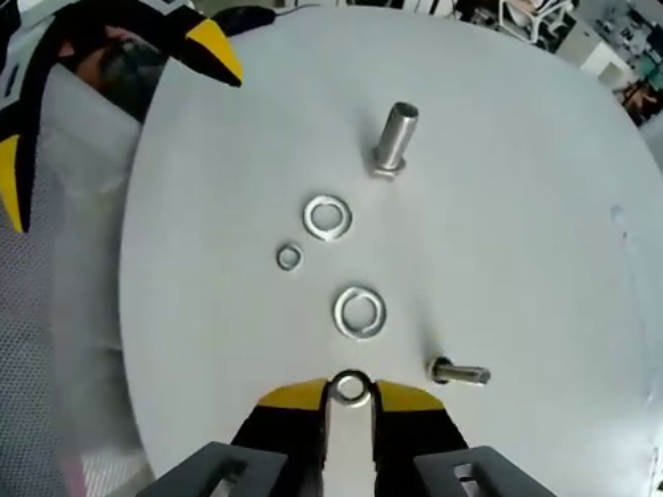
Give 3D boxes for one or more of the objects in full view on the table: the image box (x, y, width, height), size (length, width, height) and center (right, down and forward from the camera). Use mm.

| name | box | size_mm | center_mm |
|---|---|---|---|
| silver metal bolt | [428, 356, 64, 29] | [15, 11, 59] | [71, 71, 141] |
| silver metal bolt | [372, 102, 47, 77] | [23, 21, 65] | [43, -71, 188] |

